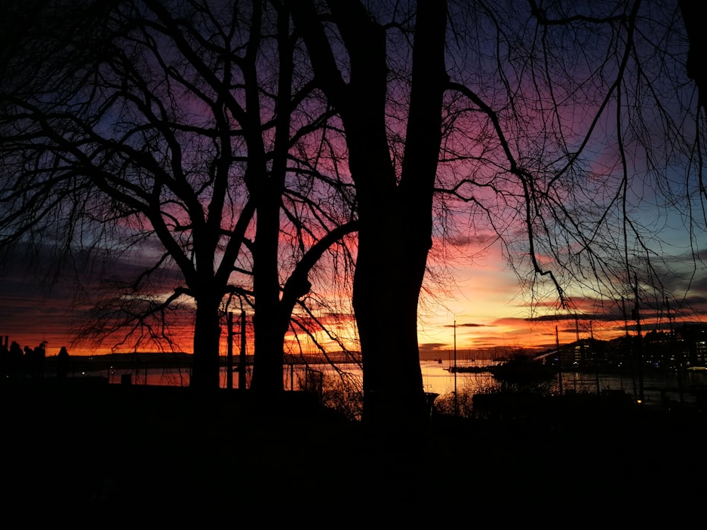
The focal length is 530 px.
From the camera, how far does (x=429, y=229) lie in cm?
509

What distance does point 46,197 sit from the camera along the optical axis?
7684 millimetres

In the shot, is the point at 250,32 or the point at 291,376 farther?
the point at 291,376

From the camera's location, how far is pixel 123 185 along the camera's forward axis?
10.2 meters

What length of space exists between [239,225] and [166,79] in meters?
4.13

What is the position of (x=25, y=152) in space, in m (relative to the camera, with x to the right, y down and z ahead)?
(-5.05, -1.73, 8.20)

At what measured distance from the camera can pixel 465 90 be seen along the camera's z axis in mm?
6120

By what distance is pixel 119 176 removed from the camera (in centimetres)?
952

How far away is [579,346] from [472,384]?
26937 millimetres

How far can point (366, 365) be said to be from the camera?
4.82 m

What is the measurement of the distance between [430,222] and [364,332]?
1.23 m

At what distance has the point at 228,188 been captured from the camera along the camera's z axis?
13405 millimetres

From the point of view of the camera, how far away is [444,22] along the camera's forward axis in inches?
209

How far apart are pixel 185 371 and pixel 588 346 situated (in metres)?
11.7

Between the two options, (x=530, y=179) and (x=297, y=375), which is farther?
(x=297, y=375)

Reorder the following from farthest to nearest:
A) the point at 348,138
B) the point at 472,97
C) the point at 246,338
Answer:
the point at 246,338 > the point at 472,97 > the point at 348,138

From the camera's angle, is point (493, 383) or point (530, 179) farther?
point (493, 383)

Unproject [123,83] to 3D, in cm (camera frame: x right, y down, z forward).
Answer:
(-447, -353, 1038)

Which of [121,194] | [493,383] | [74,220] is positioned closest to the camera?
[74,220]

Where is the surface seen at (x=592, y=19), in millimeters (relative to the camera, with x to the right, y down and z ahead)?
(1906, -1960, 4292)

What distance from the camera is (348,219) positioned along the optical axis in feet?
33.0

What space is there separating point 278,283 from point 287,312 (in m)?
0.82

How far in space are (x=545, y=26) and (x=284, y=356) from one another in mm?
9064
